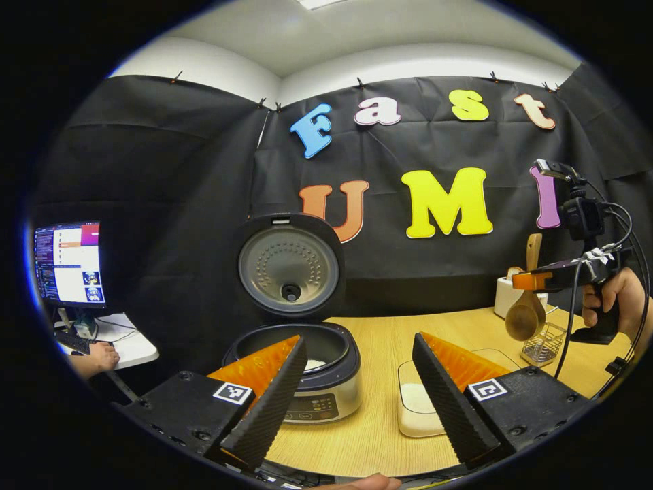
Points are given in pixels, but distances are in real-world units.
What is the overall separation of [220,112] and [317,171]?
67.2 cm

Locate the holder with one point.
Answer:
[544, 344]

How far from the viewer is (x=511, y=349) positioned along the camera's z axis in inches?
12.25

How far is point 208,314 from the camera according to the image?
795 millimetres

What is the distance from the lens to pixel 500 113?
513mm

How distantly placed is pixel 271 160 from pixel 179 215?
1.722 feet

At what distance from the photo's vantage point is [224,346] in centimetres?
81.0

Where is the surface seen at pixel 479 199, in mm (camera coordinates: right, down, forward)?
(530, -189, 603)

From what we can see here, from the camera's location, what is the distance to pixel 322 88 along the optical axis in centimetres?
94.1

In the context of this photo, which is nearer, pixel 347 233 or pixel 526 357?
pixel 526 357

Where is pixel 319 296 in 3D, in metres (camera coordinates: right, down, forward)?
(-0.016, 0.114, 0.414)

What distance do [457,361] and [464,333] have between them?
56.0 centimetres

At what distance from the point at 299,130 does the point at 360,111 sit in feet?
1.061

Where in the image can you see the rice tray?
[421, 401]

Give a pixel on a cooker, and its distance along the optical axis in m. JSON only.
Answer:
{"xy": [328, 388], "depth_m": 0.203}

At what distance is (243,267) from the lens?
383mm

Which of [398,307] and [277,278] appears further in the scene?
[398,307]

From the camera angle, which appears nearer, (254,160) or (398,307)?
(398,307)

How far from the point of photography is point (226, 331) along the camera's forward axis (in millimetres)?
836

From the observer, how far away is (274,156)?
98.4 centimetres
